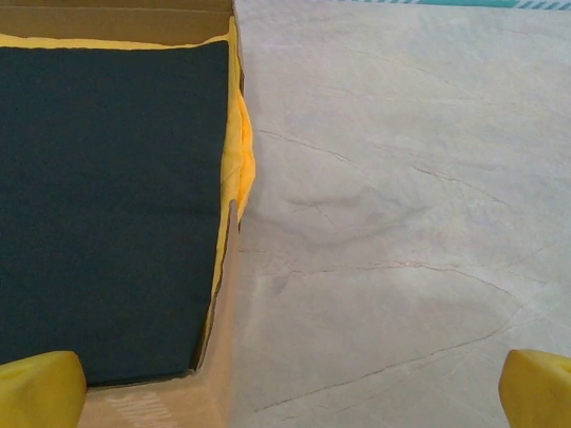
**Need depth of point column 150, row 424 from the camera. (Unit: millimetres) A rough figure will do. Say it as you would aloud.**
one hundred twenty-one millimetres

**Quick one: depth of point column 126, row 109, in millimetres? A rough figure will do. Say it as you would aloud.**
one hundred ninety-nine millimetres

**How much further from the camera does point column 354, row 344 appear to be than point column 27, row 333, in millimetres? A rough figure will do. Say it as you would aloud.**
thirty-seven millimetres

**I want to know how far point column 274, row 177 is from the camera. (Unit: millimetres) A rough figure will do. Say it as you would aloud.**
two hundred nineteen millimetres

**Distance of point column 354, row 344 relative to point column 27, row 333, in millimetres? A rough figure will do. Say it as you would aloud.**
one hundred twelve millimetres

